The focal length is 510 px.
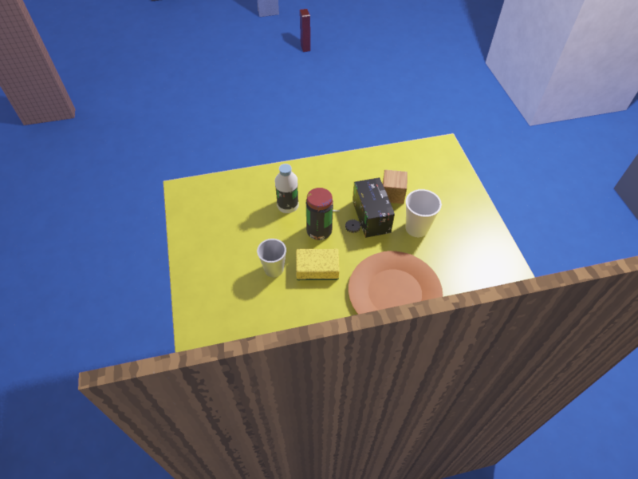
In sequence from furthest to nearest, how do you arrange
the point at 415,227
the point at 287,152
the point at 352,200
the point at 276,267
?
the point at 287,152
the point at 352,200
the point at 415,227
the point at 276,267

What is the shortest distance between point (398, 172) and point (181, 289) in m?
0.63

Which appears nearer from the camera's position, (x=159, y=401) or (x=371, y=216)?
(x=159, y=401)

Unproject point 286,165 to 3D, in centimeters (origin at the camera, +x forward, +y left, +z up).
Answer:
(125.8, 8.0, 18.3)

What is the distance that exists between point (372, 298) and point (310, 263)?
0.17 meters

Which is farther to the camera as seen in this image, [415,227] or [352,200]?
[352,200]

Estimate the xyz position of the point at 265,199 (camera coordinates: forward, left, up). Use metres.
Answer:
(1.378, 0.144, 0.109)

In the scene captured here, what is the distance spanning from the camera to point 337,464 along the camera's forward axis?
115.3 centimetres

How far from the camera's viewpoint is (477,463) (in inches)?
62.98

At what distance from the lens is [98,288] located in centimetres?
210.7

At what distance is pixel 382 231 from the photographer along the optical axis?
1297 mm

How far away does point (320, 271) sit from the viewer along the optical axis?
1.20 metres

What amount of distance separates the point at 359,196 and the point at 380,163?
0.22 metres

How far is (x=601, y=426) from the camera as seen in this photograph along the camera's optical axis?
1781 mm

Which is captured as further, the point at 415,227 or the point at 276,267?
the point at 415,227

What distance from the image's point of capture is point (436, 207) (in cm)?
125.9

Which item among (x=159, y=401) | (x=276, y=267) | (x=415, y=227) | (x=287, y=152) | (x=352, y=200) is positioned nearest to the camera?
(x=159, y=401)

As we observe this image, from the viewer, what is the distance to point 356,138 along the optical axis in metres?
2.64

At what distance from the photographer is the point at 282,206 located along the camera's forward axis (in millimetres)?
1330

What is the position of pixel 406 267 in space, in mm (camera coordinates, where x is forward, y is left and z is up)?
(1239, -213, -69)

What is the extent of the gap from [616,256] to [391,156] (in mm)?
1340

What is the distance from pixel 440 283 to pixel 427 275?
3.6 cm

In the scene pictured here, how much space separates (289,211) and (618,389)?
1423 millimetres
